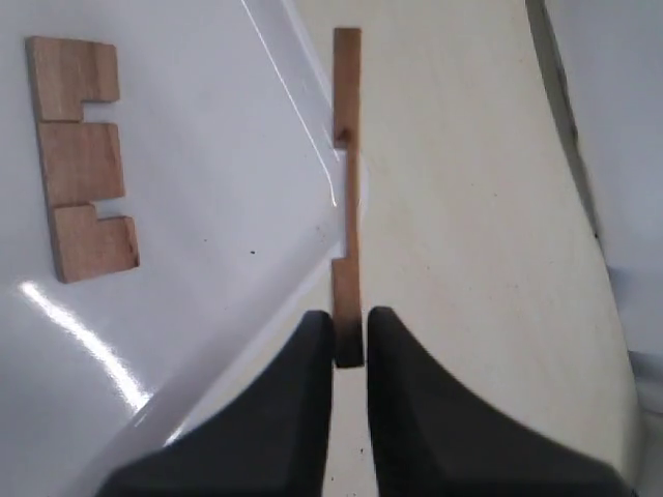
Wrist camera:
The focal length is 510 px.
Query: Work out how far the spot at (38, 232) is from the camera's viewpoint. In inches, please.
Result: Estimated at 6.4 inches.
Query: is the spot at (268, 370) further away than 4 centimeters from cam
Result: yes
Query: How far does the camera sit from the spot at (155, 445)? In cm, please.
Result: Close to 19.6 centimeters.
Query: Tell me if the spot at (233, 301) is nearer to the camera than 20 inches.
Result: yes
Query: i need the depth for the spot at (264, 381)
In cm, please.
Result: It's about 8.4 centimeters away.
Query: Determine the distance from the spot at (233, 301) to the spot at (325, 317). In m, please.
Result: Approximately 0.115 meters.
